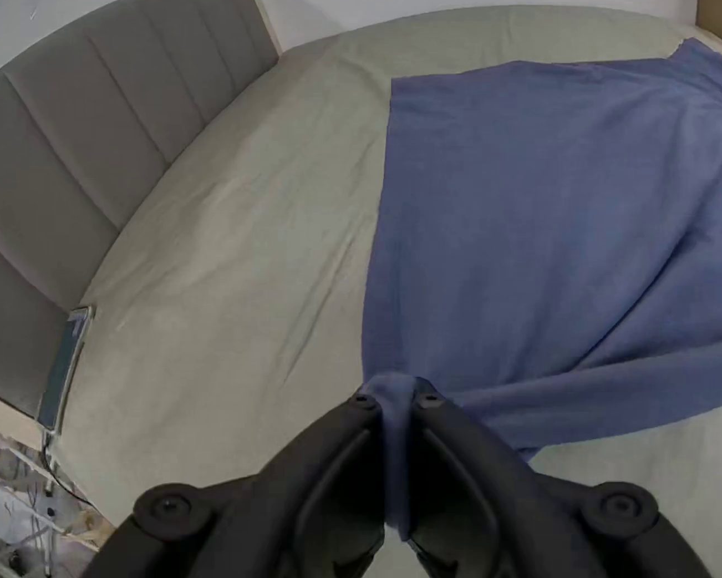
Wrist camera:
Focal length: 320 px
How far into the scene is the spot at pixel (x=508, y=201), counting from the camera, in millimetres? About 202 mm.
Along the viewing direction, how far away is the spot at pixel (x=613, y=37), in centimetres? About 33.3 cm.
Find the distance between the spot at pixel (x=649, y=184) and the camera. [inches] About 6.5 in.
